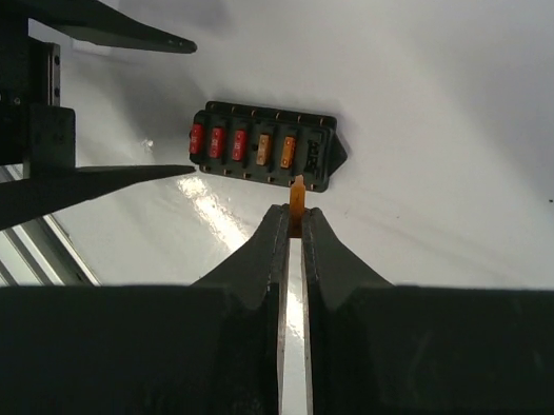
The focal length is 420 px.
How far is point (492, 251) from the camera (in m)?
0.268
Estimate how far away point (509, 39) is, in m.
0.255
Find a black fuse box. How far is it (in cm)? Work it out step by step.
Pixel: (263, 145)
Endpoints: (191, 137), (347, 156)
Size in the image = √((347 − 191)² + (156 − 137)²) = 157 px
Real size ≈ 10.3 cm
Depth = focal length × real size ÷ size in the image = 420 × 10.3 ÷ 157 = 27.6 cm
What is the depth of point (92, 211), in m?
0.335
